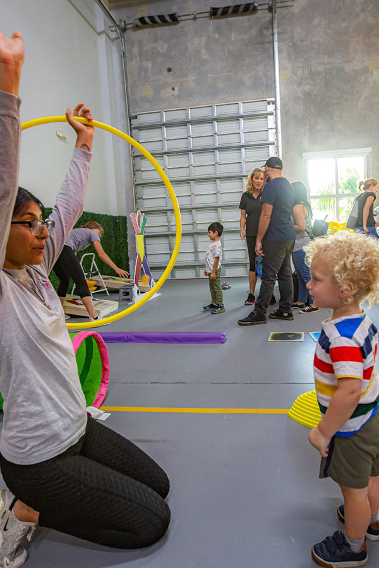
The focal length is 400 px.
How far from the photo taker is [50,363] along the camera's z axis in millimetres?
1373

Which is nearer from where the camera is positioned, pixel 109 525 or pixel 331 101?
pixel 109 525

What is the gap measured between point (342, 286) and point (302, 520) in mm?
989

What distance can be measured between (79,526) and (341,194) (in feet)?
32.5

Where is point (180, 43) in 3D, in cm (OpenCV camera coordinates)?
(-22, -617, 1012)

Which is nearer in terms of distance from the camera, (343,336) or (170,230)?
(343,336)

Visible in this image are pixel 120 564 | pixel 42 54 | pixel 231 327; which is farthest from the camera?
pixel 42 54

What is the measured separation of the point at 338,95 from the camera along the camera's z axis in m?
9.59

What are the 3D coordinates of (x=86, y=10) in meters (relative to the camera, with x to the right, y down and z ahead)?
(-2.49, -6.64, 9.58)

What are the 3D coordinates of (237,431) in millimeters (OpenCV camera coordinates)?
(279, 855, 2281)

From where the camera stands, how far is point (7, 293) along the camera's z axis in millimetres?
1309

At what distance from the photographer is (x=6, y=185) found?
96 cm

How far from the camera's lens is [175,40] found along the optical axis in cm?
1014

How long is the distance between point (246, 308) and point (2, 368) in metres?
4.74

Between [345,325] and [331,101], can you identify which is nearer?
[345,325]

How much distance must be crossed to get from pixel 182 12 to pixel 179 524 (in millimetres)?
11553

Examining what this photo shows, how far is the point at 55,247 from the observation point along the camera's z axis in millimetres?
1695

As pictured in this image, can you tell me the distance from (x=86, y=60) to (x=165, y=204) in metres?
3.84

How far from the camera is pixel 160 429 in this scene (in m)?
2.37

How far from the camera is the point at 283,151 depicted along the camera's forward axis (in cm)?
988

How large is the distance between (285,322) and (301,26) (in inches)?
332

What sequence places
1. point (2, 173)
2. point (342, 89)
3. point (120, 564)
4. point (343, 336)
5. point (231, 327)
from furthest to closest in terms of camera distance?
1. point (342, 89)
2. point (231, 327)
3. point (120, 564)
4. point (343, 336)
5. point (2, 173)

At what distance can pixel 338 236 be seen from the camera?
1290mm
